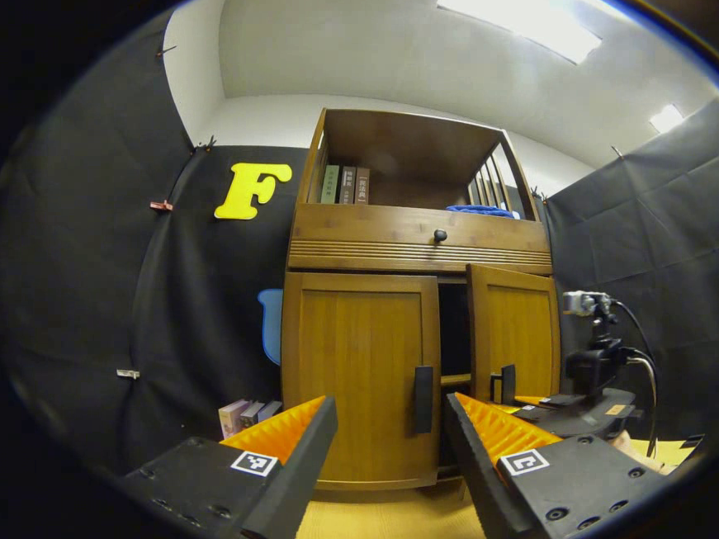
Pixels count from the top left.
wooden shoe cabinet pixel: column 416, row 252
the dark upright handle at column 423, row 399 z distance from camera: 397 mm
point-to-point distance the surface at column 386, row 328–the surface at column 295, row 149: 1075 mm
